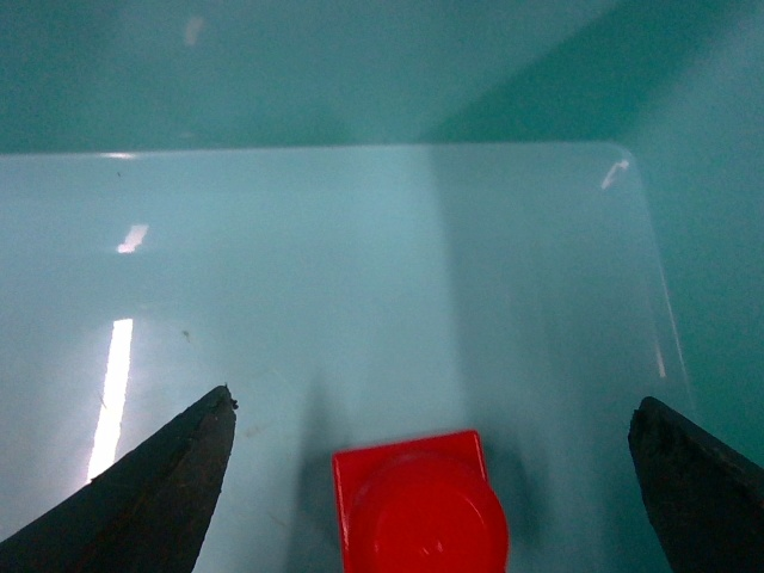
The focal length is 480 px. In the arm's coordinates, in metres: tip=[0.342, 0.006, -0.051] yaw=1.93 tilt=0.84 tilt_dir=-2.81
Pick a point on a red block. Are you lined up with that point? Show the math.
Red block: pixel (418, 507)
Where the gripper would land if lowered vertically: (418, 418)
Gap right in the image ≈ -0.002 m
Gap up in the image ≈ -0.020 m
Image right, in the arm's axes = (cos(yaw), sin(yaw)) = (cos(1.93), sin(1.93)) = (-0.352, 0.936)
Image up, in the arm's axes = (-sin(yaw), cos(yaw)) = (-0.936, -0.352)
Move = gap right × image right + gap up × image up = -0.002 × (-0.352, 0.936) + (-0.020) × (-0.936, -0.352) = (0.019, 0.005) m
New position = tip + move = (0.342, 0.006) + (0.019, 0.005) = (0.361, 0.011) m
Length of the move = √(0.019² + 0.005²) = 0.01965 m
Lined up (within 0.02 m)? 0.01965 < 0.02, so yes
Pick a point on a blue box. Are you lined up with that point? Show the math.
Blue box: pixel (359, 264)
Where the gripper would land if lowered vertically: (418, 418)
Gap right in the image ≈ -0.018 m
Gap up in the image ≈ 0.045 m
Image right, in the arm's axes = (cos(yaw), sin(yaw)) = (cos(1.93), sin(1.93)) = (-0.352, 0.936)
Image up, in the arm's axes = (-sin(yaw), cos(yaw)) = (-0.936, -0.352)
Move = gap right × image right + gap up × image up = -0.018 × (-0.352, 0.936) + 0.045 × (-0.936, -0.352) = (-0.036, -0.033) m
New position = tip + move = (0.342, 0.006) + (-0.036, -0.033) = (0.306, -0.027) m
Length of the move = √((-0.036)² + (-0.033)²) = 0.049 m
Lined up (within 0.02 m)? 0.049 ≥ 0.02, so no
